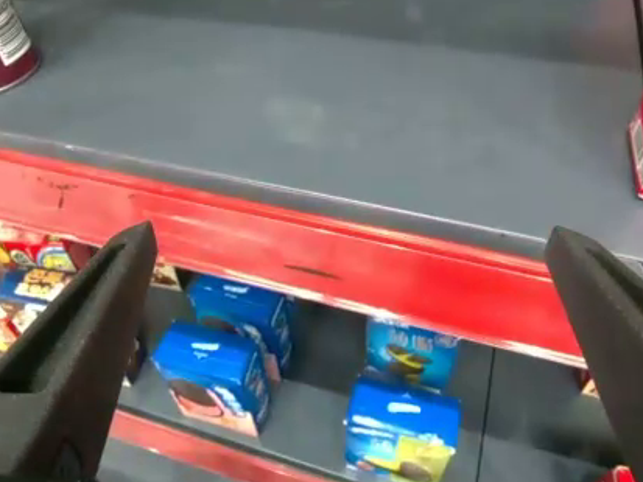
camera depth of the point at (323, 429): 54.6 centimeters.
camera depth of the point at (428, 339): 51.4 centimeters.
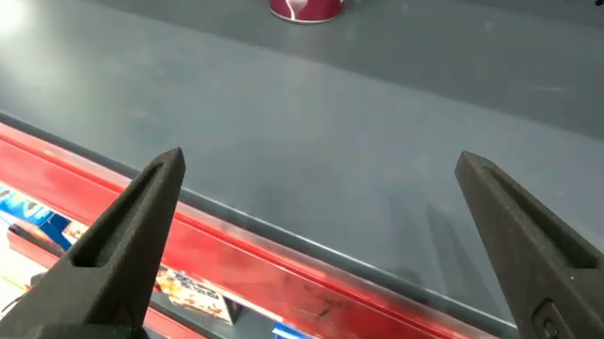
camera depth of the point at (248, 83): 22.7 centimeters.
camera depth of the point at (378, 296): 14.8 centimeters.
